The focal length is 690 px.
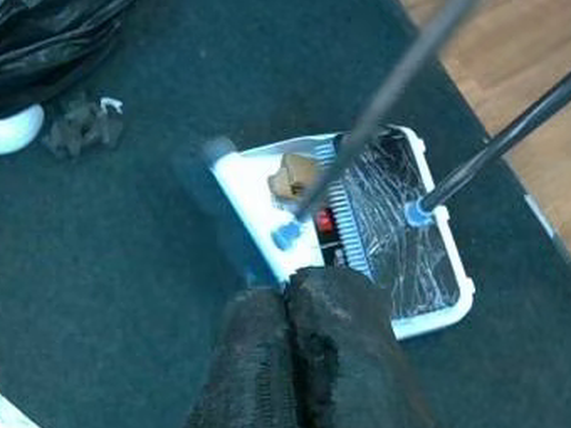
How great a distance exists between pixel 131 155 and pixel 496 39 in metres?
0.502

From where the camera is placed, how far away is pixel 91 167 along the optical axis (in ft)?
2.416

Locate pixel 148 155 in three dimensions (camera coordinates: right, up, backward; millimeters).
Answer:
(-153, 66, -753)

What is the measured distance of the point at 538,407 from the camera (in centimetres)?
73.9

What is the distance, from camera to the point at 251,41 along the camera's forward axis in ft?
2.719

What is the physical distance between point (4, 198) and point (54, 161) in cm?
6.6

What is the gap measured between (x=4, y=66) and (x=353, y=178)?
0.364 metres

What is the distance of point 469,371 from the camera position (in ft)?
2.424

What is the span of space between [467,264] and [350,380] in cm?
73.8

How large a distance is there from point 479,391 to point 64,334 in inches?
17.14

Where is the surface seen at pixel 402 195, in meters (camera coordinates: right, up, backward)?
(0.121, 0.020, -0.714)

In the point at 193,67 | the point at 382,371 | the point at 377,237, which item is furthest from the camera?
the point at 193,67

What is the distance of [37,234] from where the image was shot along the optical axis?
70.1 centimetres

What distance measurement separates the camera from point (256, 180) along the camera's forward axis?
0.756m

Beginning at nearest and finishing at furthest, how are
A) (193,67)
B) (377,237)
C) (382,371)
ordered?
1. (382,371)
2. (377,237)
3. (193,67)

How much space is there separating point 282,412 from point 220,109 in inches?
29.02

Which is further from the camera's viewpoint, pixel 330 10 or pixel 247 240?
pixel 330 10

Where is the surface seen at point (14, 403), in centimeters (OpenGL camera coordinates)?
(-26.1, -18.3, -64.3)

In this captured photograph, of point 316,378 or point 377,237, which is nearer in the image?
point 316,378

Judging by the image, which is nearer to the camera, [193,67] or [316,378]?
[316,378]

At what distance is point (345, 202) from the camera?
708 millimetres

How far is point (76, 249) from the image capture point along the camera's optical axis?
0.704 m

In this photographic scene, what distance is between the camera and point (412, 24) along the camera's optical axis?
87.8cm
